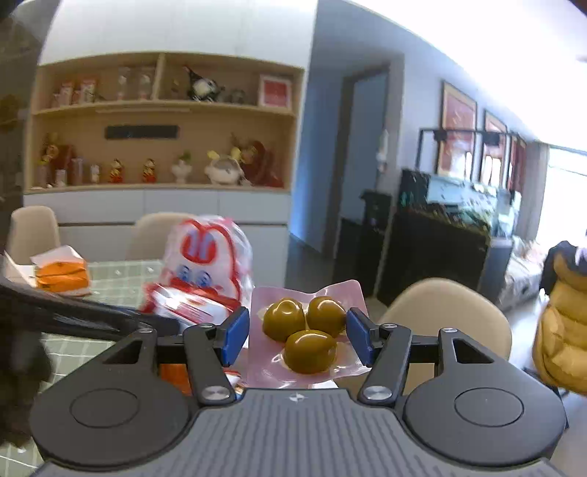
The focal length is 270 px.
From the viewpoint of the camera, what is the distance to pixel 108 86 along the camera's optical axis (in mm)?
1162

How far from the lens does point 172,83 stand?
129.4 centimetres

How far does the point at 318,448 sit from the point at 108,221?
5.206ft

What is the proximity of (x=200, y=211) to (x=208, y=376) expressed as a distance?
4.814 feet

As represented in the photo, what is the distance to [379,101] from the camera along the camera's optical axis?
7.946 ft

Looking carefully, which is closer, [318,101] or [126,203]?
[126,203]

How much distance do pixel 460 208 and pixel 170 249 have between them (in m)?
1.990

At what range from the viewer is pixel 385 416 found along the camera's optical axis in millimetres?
48

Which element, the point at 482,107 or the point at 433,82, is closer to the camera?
the point at 433,82

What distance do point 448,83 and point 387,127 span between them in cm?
95.9

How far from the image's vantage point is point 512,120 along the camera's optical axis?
2.489 metres

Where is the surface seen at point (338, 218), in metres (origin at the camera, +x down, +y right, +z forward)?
(-0.356, 0.498, 3.190)

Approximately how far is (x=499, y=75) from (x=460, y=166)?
1.179 m

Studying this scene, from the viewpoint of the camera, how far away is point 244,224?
1540 millimetres

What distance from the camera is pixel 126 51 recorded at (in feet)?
3.219

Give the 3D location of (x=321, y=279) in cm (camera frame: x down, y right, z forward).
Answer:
(31.0, 25.4, 276.5)

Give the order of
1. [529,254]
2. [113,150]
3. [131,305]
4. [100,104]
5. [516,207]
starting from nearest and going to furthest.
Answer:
[131,305] → [100,104] → [113,150] → [516,207] → [529,254]

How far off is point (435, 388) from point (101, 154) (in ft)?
6.118

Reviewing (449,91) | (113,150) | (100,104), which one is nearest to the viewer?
(100,104)

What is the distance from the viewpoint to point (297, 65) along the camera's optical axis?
1.350 meters

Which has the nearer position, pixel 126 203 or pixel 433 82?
pixel 126 203

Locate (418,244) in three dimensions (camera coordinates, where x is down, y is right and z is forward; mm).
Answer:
(-28, 973, 2045)

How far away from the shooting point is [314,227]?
133.83 inches
